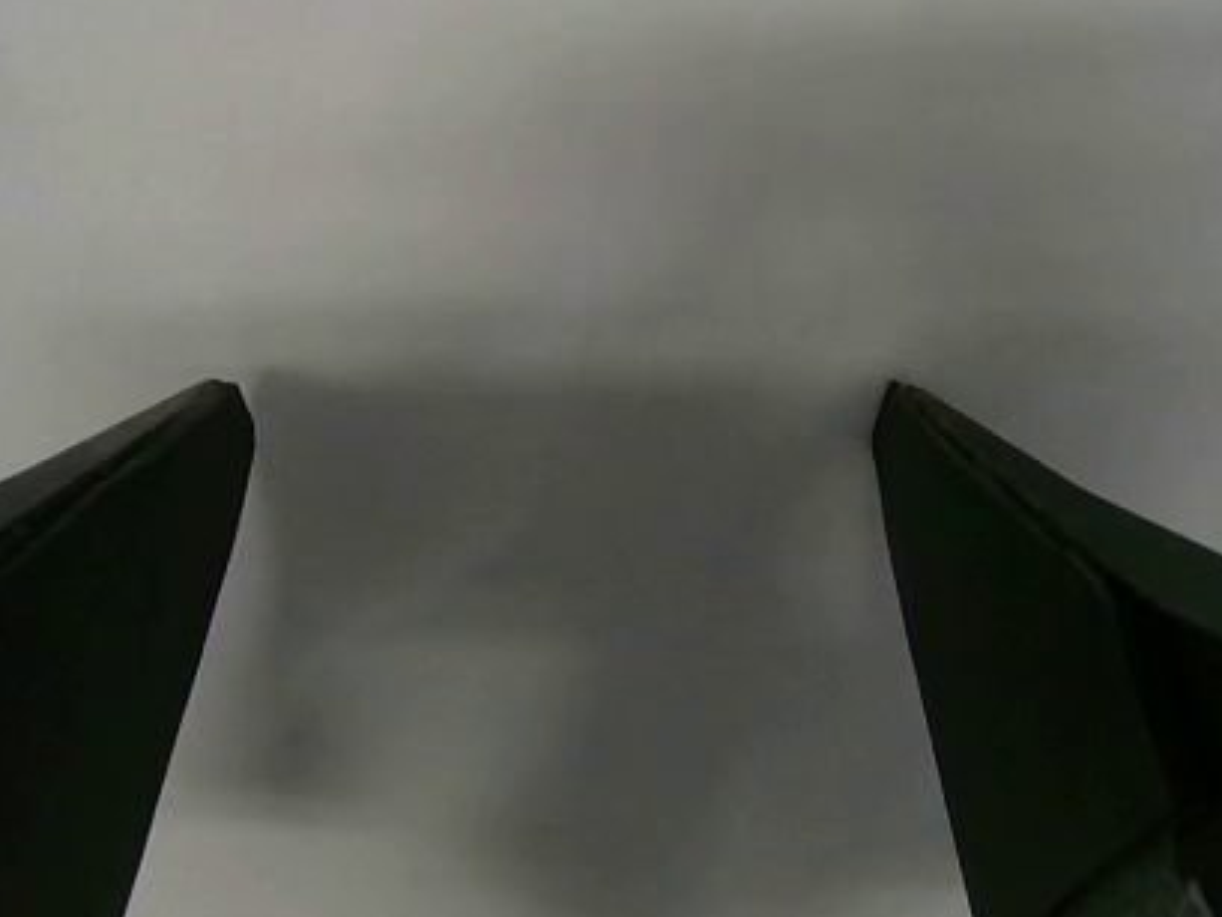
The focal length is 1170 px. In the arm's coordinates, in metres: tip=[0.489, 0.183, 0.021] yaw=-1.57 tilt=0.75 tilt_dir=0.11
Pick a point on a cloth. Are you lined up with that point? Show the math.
Cloth: at (566, 16)
Going straight down, the gripper lands at: (565, 409)
Error right in the image ≈ 0.001 m
Error up in the image ≈ 0.050 m
Image right, in the arm's axes = (cos(yaw), sin(yaw)) = (cos(-1.57), sin(-1.57)) = (0.001, -1.000)
Image up, in the arm's axes = (-sin(yaw), cos(yaw)) = (1.000, 0.001)
Move = error right · image right + error up · image up = 0.001 · (0.001, -1.000) + 0.050 · (1.000, 0.001) = (0.050, -0.001) m
Goal = tip + move = (0.489, 0.183) + (0.050, -0.001) = (0.539, 0.182) m
Distance to move = √(0.050² + (-0.001)²) = 0.050 m
Lined up (within 0.02 m)? 0.050 ≥ 0.02, so no
